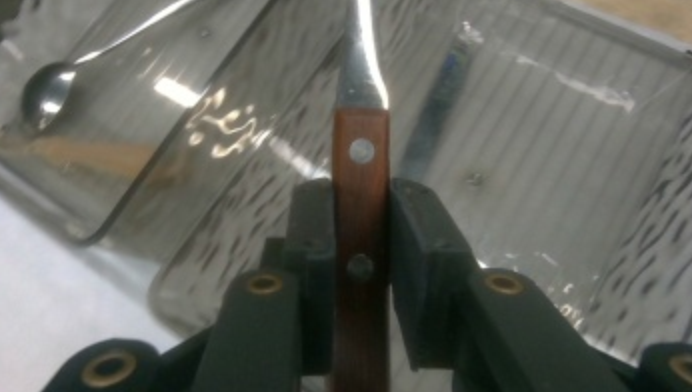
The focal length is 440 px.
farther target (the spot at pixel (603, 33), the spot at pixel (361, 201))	the spot at pixel (603, 33)
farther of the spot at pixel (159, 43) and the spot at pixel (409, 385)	the spot at pixel (159, 43)
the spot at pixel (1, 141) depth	24.7 cm
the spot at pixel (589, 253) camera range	22.0 cm
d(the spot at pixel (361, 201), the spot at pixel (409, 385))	15.1 cm
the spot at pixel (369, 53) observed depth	8.8 cm
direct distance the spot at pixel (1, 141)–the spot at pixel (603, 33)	35.8 cm
